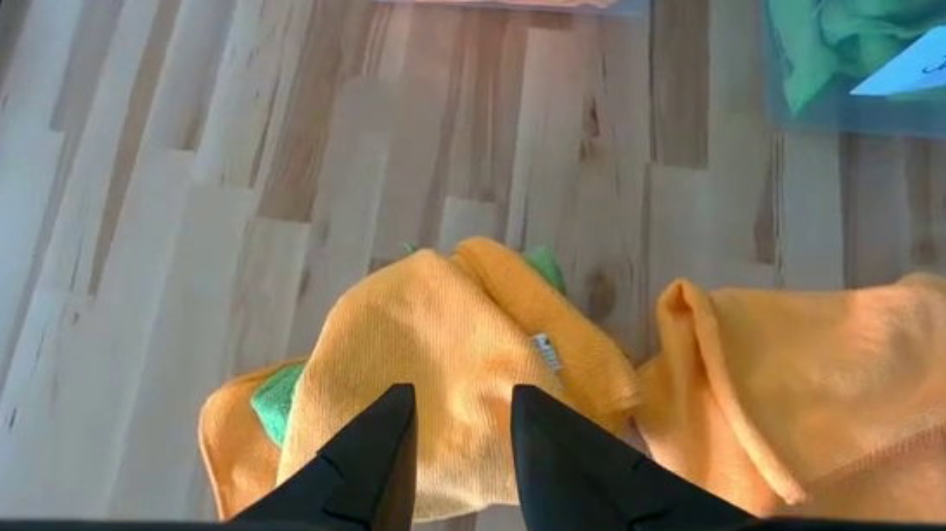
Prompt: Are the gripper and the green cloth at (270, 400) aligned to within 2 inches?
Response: No.

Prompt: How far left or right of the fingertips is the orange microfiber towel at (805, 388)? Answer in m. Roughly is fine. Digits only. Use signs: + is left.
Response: -0.21

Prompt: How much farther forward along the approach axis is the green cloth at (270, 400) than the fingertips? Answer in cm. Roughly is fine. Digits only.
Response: 19

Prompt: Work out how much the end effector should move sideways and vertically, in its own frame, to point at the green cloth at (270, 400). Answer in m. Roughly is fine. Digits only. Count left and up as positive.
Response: 0.10, -0.10

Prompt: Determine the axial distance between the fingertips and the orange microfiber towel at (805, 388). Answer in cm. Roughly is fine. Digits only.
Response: 19

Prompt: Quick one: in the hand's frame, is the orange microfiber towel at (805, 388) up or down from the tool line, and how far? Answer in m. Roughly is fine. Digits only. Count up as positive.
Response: -0.09

